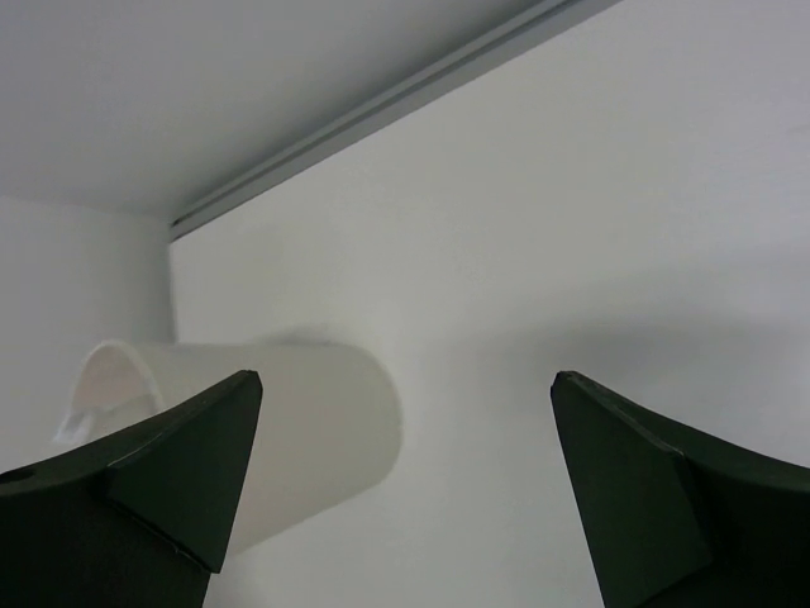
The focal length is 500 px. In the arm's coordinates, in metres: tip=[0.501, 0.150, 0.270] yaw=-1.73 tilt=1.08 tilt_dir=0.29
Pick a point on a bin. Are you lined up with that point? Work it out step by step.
Bin: pixel (296, 424)
Where the gripper would land if it went straight down: (647, 356)
Offset right in the image ~ -0.226 m
Offset up in the image ~ -0.051 m
Image right, in the arm's axes = (cos(yaw), sin(yaw)) = (cos(-1.73), sin(-1.73)) = (-0.159, -0.987)
Image up, in the arm's axes = (-sin(yaw), cos(yaw)) = (0.987, -0.159)
Move = offset right * image right + offset up * image up = -0.226 * (-0.159, -0.987) + (-0.051) * (0.987, -0.159) = (-0.014, 0.231) m
New position = tip + move = (0.501, 0.150) + (-0.014, 0.231) = (0.487, 0.381) m
Length of the move = sqrt((-0.014)**2 + 0.231**2) = 0.231 m
Lined up (within 0.02 m)? 0.231 >= 0.02, so no
